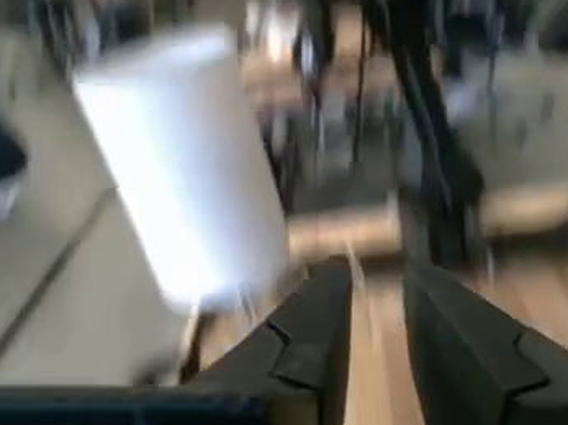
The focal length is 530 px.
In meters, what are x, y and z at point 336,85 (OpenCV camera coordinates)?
(0.187, -0.447, 1.850)

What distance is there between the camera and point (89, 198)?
3515 millimetres

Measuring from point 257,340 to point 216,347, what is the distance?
26.54 inches

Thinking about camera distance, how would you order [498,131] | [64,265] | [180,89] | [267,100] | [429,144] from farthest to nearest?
[64,265] → [498,131] → [267,100] → [429,144] → [180,89]

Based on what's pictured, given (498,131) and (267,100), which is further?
(498,131)

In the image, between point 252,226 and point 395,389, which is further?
point 395,389

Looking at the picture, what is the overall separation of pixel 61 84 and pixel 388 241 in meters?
5.255

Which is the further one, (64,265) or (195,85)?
(64,265)

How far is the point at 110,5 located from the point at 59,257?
10.503 ft

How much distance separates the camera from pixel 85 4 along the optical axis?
5.141 meters

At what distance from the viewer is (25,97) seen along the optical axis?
17.700 feet

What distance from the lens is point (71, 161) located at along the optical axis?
413.5 centimetres

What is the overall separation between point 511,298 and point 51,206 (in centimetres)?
332.3

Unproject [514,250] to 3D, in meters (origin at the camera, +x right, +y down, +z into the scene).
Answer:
(0.353, 0.059, 0.783)

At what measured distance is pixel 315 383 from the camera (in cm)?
6.0

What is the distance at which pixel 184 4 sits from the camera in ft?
17.637

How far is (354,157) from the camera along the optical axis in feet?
9.384

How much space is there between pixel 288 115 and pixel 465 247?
1.151 metres

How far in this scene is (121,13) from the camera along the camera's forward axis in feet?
17.167

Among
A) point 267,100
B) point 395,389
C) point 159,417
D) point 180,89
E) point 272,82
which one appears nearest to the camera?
point 159,417

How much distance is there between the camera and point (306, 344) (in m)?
0.069

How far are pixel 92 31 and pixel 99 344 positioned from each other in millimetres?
3909

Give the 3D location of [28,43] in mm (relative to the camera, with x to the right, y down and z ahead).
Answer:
(-2371, -1585, 5116)
